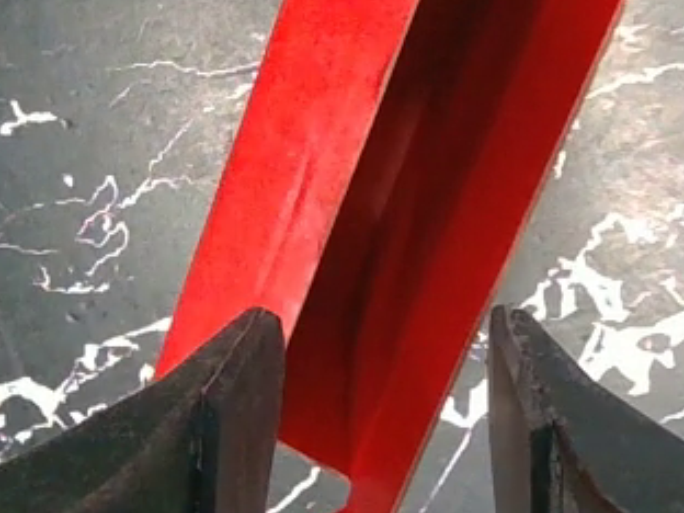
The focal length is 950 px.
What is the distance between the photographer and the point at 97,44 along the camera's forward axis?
25.3 cm

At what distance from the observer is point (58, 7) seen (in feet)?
0.825

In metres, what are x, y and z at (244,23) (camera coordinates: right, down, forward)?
(-0.024, -0.060, 0.245)

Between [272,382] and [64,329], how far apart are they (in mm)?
152

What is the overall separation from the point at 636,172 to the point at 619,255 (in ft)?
0.075

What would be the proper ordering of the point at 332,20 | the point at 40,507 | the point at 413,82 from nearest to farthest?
1. the point at 40,507
2. the point at 332,20
3. the point at 413,82

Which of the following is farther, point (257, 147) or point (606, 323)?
point (606, 323)

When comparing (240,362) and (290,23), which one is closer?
(240,362)

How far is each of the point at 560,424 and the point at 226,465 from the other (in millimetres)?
39

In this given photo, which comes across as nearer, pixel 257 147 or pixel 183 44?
pixel 257 147

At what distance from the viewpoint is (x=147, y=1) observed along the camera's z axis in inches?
9.73

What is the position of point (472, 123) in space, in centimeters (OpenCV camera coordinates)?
(2.6, -2.6, 18.3)

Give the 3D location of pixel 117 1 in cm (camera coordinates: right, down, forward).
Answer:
(-5.7, -6.6, 24.8)

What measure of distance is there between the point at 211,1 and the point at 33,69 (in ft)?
0.171

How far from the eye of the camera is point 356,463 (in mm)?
187

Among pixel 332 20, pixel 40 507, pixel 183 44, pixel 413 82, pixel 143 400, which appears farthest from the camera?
pixel 183 44

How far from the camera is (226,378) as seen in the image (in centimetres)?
11.2

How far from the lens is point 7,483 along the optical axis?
0.082 m

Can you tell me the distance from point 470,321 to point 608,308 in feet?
0.362

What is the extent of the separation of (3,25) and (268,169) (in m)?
0.122

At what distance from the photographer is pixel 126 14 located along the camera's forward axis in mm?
249

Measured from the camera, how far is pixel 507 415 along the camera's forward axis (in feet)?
0.384

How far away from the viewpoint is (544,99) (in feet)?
0.501
